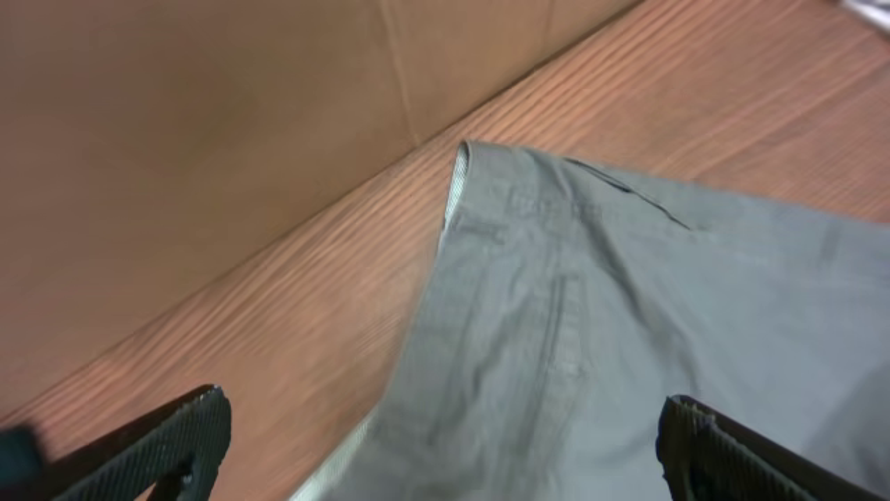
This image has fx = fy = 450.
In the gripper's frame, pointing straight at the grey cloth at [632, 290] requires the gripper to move down.
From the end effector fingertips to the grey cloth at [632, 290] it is 27.8 cm.
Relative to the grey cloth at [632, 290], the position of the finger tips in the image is lower.
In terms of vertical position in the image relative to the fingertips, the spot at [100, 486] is further down.
